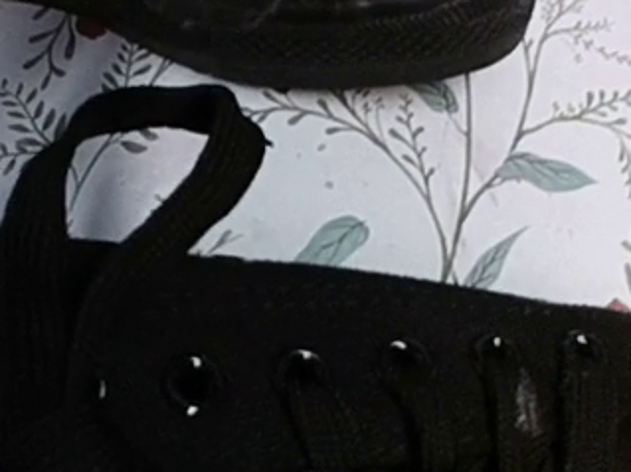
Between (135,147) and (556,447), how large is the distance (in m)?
0.122

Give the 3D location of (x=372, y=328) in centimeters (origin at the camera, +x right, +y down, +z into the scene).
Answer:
(0.9, 1.4, 10.4)

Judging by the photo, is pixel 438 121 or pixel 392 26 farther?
pixel 438 121

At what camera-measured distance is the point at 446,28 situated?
16.0 centimetres

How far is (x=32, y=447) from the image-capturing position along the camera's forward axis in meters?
0.066

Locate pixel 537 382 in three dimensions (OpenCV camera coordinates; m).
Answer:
(0.036, 0.022, 0.102)

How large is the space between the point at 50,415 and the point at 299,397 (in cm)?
3.6

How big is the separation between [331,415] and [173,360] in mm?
24

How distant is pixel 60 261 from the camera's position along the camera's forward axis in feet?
0.292

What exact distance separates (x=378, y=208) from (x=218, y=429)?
0.090 meters

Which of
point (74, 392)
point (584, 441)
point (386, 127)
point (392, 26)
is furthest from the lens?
point (386, 127)

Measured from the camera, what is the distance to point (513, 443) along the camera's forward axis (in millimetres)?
96

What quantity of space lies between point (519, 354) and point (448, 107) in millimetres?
97

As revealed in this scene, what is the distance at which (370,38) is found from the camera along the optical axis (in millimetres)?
159

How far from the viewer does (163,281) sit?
3.80 inches

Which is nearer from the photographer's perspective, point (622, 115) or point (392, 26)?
point (392, 26)

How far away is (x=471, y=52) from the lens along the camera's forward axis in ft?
0.544

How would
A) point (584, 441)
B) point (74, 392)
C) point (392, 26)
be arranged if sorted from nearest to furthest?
point (74, 392) → point (584, 441) → point (392, 26)

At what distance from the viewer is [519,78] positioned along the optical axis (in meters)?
0.194

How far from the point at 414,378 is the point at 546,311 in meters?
0.032

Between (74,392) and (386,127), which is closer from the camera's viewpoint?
(74,392)

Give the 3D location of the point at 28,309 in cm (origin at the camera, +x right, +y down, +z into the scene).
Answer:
(-3.7, 0.9, 8.1)

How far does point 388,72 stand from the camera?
16.8cm
